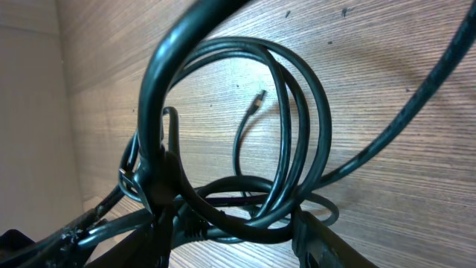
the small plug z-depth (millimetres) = 266
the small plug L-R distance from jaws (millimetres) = right by 22
